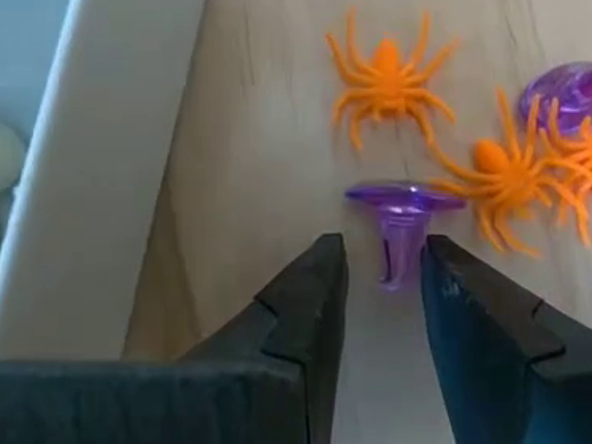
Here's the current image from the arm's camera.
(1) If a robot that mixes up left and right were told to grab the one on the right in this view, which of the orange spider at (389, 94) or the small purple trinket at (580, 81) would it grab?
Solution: The orange spider
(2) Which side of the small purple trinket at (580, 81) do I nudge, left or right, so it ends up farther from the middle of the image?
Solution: Left
